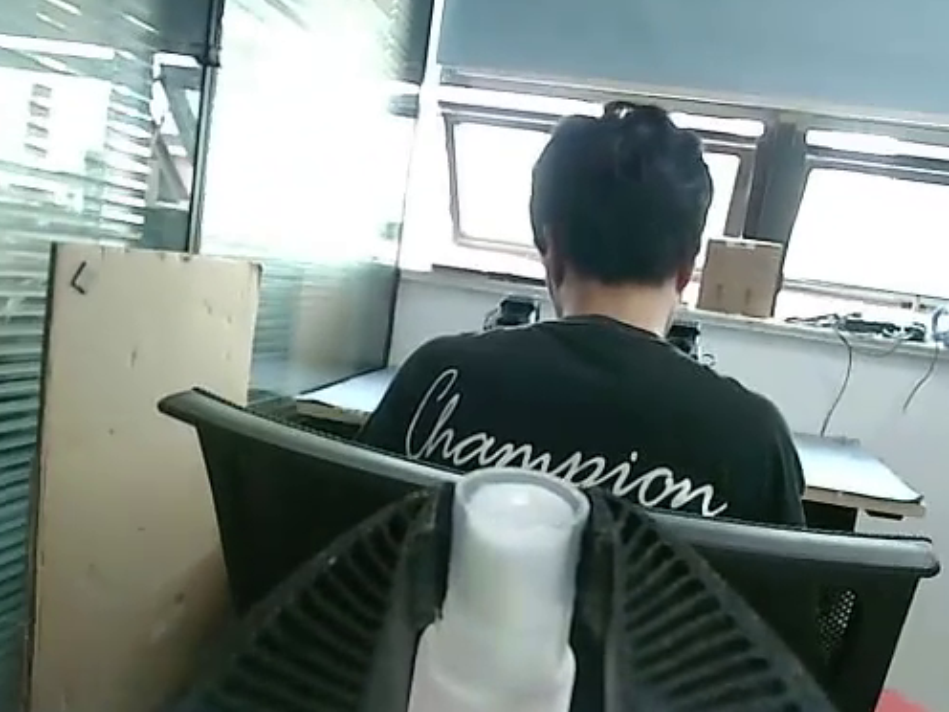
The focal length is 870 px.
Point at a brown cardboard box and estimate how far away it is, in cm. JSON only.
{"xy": [741, 278], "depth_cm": 212.5}
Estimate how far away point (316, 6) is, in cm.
145.2
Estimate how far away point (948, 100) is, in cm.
195.2
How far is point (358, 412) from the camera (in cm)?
161.3
